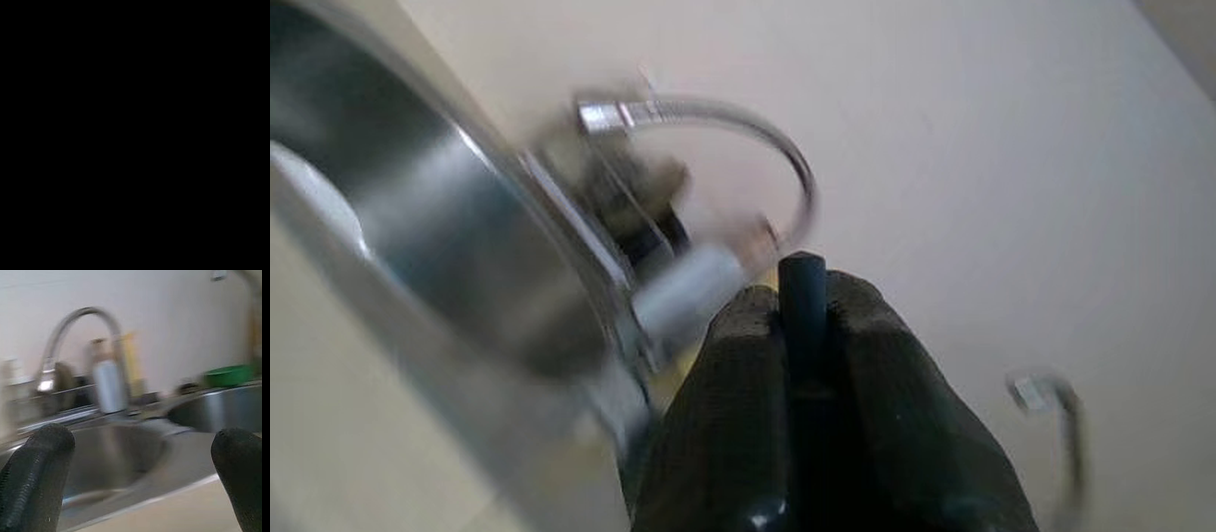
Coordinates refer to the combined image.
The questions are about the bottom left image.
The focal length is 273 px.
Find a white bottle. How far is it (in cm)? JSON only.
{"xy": [110, 385], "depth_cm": 68.5}
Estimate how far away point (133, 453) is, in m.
0.573
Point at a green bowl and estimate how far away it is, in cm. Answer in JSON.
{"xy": [228, 374], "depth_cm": 74.7}
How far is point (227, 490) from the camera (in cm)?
9.4
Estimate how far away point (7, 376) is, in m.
0.642
